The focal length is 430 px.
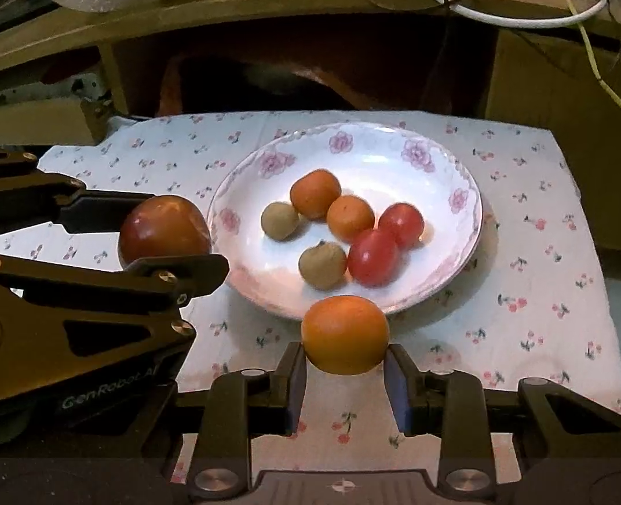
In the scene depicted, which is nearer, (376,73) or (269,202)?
(269,202)

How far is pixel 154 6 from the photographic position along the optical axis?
0.344 meters

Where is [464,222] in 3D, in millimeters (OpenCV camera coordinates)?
(98, -19, 263)

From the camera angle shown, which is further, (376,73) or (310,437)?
(376,73)

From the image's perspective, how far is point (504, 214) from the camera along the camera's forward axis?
296 millimetres

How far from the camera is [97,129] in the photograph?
1.418 ft

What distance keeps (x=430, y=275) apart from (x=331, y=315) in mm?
127

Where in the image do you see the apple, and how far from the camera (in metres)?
(164, 231), 0.169 metres

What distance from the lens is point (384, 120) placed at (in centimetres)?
38.2

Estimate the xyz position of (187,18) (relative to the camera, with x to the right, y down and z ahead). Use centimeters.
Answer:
(-11.7, -21.3, 34.2)

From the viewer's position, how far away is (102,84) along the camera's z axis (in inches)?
17.43

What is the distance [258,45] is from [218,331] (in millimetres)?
333

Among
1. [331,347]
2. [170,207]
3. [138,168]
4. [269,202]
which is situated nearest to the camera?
[331,347]

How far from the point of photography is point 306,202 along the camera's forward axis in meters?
0.291

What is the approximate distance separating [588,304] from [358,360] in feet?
0.620

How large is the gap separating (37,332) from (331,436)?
0.558 feet

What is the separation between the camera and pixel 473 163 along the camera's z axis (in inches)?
13.25

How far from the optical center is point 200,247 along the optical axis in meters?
0.175
